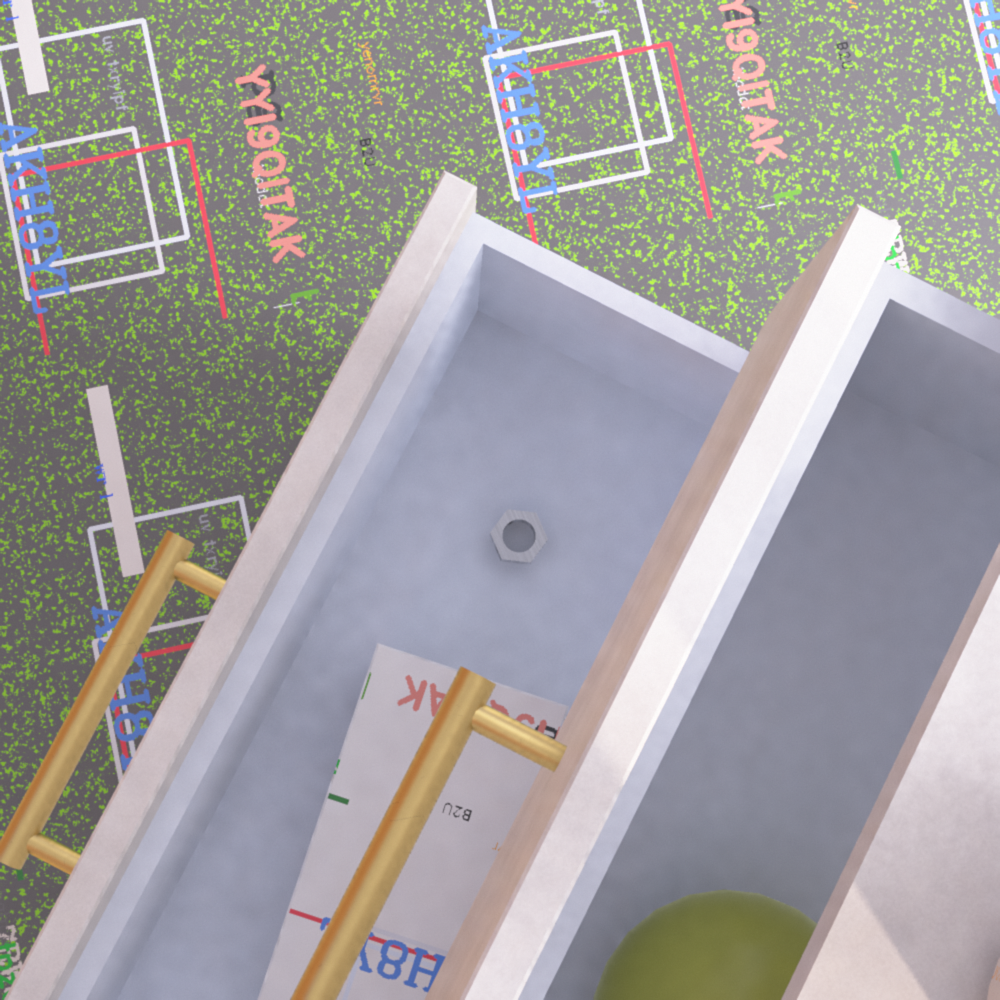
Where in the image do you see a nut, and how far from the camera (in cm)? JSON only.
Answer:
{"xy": [522, 518], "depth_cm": 72.3}

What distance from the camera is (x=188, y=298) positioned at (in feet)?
2.980

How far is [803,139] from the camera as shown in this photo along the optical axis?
0.927m

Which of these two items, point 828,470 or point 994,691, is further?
point 828,470

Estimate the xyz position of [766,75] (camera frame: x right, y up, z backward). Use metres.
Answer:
(0.131, 0.208, -0.930)

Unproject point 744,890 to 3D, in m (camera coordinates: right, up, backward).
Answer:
(0.074, -0.118, -0.573)

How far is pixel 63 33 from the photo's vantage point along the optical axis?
36.29 inches

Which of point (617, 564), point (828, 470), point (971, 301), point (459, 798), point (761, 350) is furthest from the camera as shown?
point (971, 301)

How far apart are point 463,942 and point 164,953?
0.224 metres

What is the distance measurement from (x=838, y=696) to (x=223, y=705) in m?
0.197

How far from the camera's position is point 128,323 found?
906 millimetres

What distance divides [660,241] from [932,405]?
0.373 metres

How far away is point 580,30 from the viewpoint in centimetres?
93.0

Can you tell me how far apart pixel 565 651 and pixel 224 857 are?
0.151 meters

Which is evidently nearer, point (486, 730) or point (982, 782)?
point (982, 782)

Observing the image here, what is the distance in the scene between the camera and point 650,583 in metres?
0.511

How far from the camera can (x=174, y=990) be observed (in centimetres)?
70.9

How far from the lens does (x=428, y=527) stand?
73.2cm
